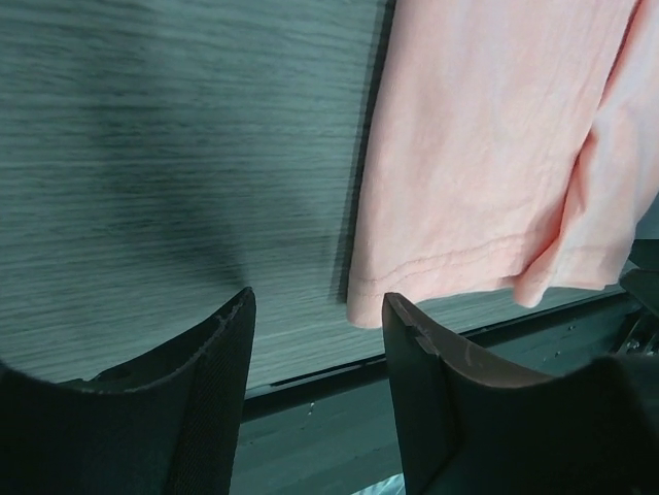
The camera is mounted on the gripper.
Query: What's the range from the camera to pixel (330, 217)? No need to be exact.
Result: It's roughly 15 cm from the lens.
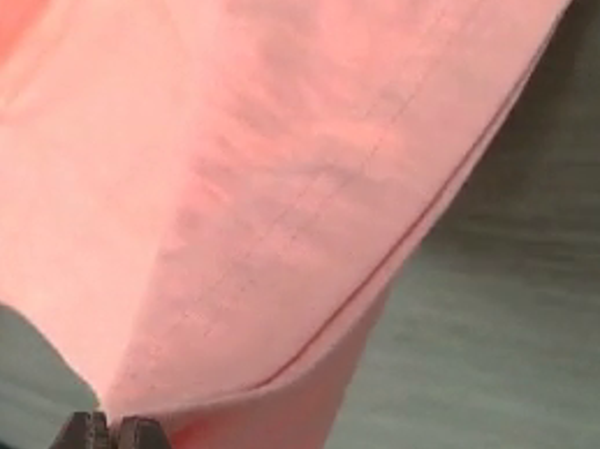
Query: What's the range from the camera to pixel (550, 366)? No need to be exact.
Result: It's roughly 27 cm from the lens.
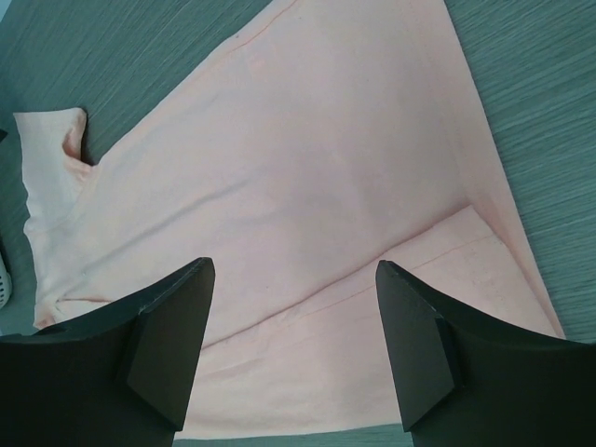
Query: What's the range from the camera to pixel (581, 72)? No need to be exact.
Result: It's roughly 19 cm from the lens.
